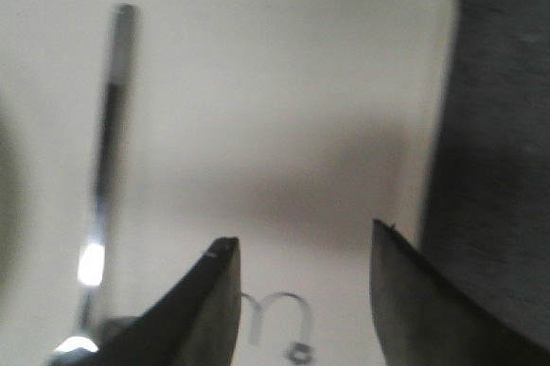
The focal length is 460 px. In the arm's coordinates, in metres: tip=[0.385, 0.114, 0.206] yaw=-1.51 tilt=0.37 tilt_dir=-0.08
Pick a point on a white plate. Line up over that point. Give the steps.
White plate: at (293, 44)
Spot straight below the gripper: (298, 217)
Gap right in the image ≈ 0.000 m
Gap up in the image ≈ 0.075 m
Image right, in the arm's axes = (cos(yaw), sin(yaw)) = (cos(-1.51), sin(-1.51)) = (0.061, -0.998)
Image up, in the arm's axes = (-sin(yaw), cos(yaw)) = (0.998, 0.061)
Move = gap right · image right + gap up · image up = 0.000 · (0.061, -0.998) + 0.075 · (0.998, 0.061) = (0.075, 0.005) m
New position = tip + move = (0.385, 0.114) + (0.075, 0.005) = (0.460, 0.119) m
Length of the move = √(0.075² + 0.005²) = 0.075 m
Lined up already (within 0.02 m)? 0.075 ≥ 0.02, so no
